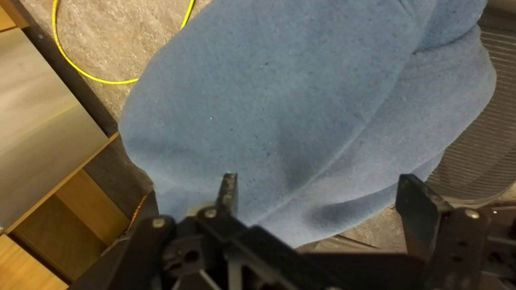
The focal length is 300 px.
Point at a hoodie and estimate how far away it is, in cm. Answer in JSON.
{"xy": [282, 92], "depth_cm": 17.5}
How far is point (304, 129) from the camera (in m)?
0.18
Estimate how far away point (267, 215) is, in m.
0.21
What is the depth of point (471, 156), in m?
0.74
